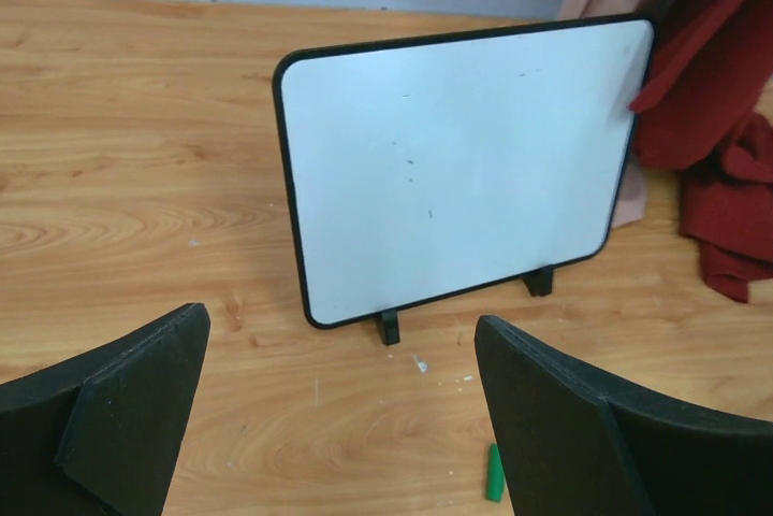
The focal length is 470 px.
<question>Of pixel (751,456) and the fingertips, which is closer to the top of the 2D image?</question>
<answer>the fingertips</answer>
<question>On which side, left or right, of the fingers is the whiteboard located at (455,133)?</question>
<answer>right</answer>
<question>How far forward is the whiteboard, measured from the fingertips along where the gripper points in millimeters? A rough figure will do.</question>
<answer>205</answer>
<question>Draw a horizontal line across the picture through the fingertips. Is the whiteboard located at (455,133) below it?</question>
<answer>no</answer>
